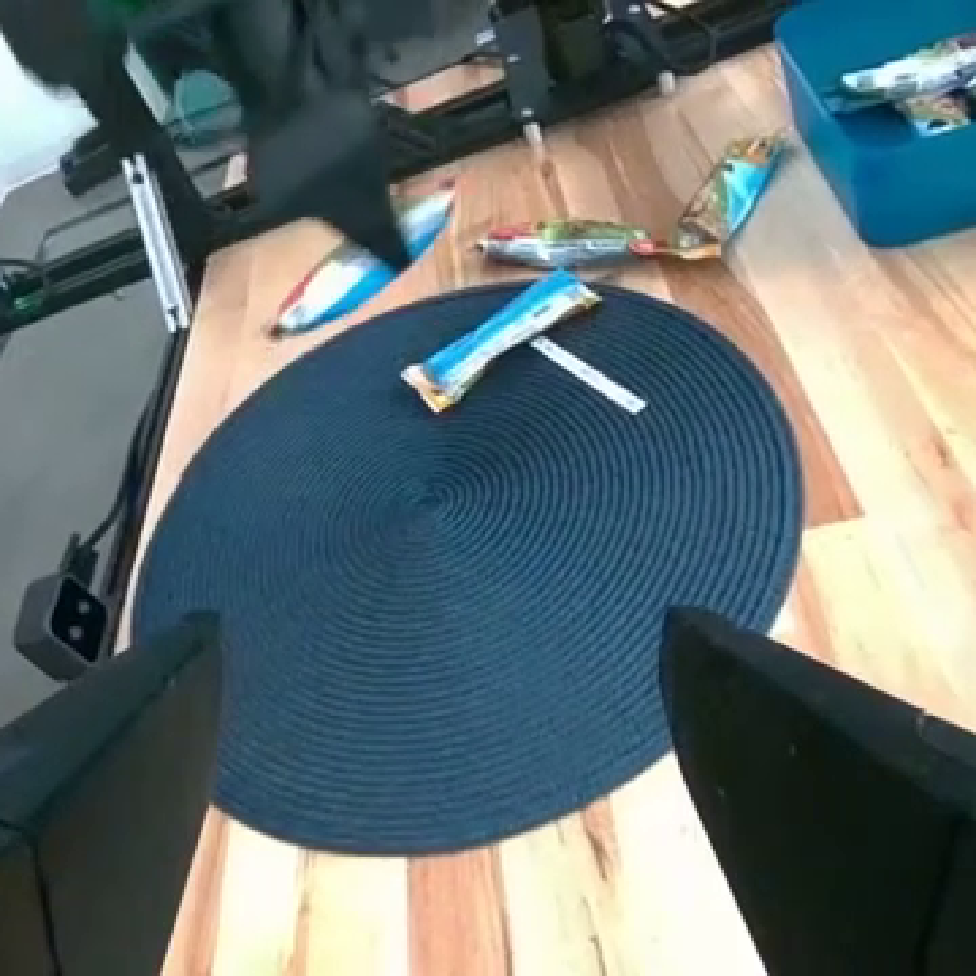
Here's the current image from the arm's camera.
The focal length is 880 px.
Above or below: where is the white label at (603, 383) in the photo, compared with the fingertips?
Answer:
Above.
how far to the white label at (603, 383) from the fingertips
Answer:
412 millimeters.
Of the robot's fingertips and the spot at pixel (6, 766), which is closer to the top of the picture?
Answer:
The robot's fingertips.
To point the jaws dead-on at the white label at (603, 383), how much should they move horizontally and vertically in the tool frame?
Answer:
Right: 125 millimeters; down: 63 millimeters.
